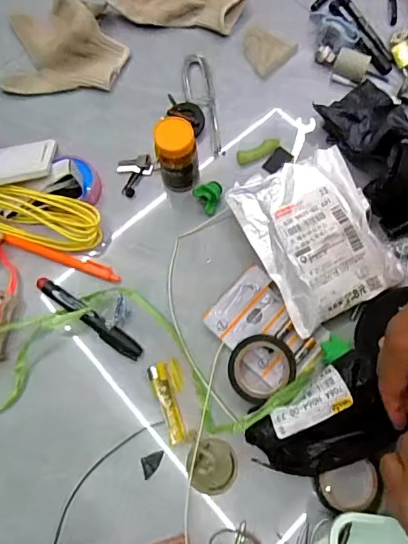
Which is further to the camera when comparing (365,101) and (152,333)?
(365,101)

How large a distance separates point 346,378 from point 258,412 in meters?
0.09

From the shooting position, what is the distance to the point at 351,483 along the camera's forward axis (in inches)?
16.97

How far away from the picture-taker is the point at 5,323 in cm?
47.8

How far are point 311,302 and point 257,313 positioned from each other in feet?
0.19

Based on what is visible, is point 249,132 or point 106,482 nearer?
point 106,482

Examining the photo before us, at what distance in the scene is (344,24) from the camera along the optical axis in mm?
581

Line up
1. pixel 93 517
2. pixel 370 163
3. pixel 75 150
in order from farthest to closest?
1. pixel 75 150
2. pixel 370 163
3. pixel 93 517

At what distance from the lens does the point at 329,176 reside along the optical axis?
0.50 meters

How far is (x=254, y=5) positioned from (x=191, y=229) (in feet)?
1.11

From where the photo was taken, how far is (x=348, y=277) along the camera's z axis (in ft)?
1.55

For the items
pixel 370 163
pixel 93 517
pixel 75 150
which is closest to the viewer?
pixel 93 517

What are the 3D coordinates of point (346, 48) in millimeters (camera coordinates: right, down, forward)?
(184, -289, 563)

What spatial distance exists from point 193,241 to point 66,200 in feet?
0.48

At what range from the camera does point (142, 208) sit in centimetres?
54.1

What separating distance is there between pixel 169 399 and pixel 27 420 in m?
0.14

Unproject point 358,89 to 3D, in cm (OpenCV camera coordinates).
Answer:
(19.8, -23.3, 56.2)

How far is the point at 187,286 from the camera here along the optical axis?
50.6 cm

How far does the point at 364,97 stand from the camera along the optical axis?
1.825 feet

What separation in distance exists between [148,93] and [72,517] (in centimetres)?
47.9

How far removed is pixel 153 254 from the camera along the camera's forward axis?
52.3 centimetres

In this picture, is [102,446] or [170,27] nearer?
[102,446]

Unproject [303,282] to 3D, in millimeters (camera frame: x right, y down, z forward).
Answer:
(102, 9, 467)
